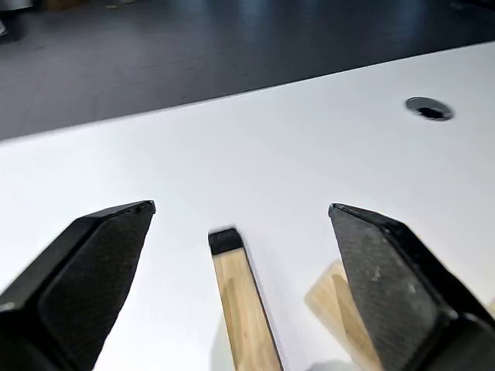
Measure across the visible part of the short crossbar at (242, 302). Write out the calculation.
Physical size ≈ 2.5 cm
Edge pixels: (223, 308), (261, 297)
Apparent size = sqrt((261 - 223)^2 + (308 - 297)^2) = 40 px
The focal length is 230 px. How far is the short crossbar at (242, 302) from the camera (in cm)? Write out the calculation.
Distance from the camera = focal length * physical size / apparent size = 230 * 2.5 / 40 = 14.4 cm
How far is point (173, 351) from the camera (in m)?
0.147
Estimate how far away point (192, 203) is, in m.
0.224
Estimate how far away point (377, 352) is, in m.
0.066
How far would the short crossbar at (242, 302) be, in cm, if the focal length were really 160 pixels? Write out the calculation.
Distance from the camera = focal length * physical size / apparent size = 160 * 2.5 / 40 = 10.0 cm
